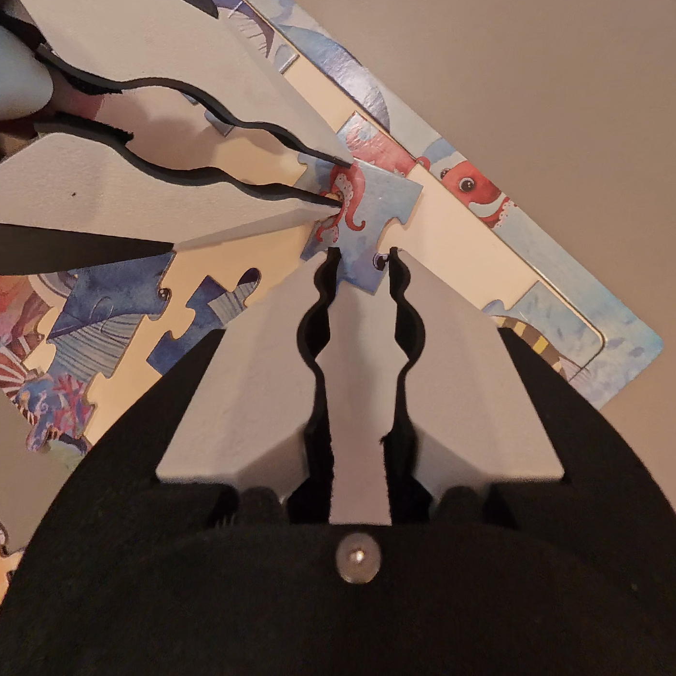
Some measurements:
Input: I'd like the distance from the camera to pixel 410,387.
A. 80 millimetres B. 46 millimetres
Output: A. 80 millimetres
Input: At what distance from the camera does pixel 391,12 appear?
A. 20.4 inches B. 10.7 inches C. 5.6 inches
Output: C. 5.6 inches
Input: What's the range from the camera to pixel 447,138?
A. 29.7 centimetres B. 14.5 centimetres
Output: B. 14.5 centimetres
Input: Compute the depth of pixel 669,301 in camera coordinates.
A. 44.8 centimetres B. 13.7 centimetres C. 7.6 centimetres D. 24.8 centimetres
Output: B. 13.7 centimetres
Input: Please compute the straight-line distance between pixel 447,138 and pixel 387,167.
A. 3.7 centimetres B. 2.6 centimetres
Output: B. 2.6 centimetres
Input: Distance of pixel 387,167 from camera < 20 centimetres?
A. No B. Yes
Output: B. Yes
